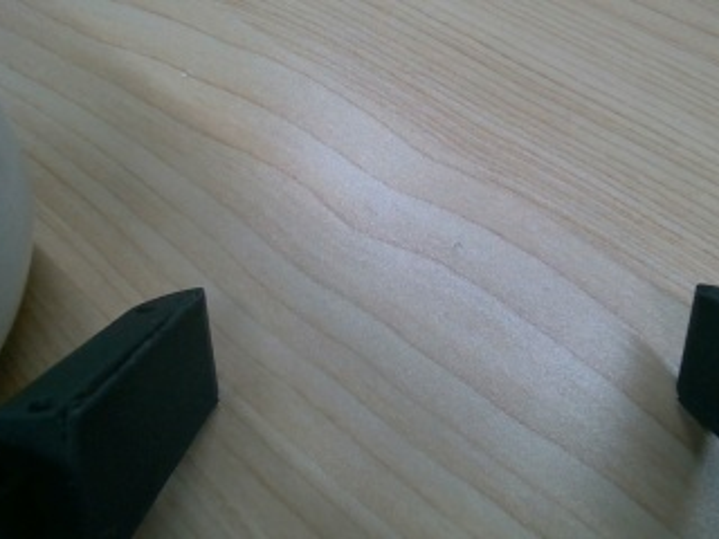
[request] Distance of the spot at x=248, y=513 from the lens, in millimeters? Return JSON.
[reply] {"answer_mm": 96}
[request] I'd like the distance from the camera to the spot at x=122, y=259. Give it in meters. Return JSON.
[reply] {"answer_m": 0.122}
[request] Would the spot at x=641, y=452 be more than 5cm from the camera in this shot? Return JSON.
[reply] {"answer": true}
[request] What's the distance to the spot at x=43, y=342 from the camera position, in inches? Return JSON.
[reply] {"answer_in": 4.5}
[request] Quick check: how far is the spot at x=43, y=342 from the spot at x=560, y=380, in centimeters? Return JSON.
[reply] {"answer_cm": 11.4}
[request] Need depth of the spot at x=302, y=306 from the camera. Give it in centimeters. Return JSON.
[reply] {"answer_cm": 11.2}
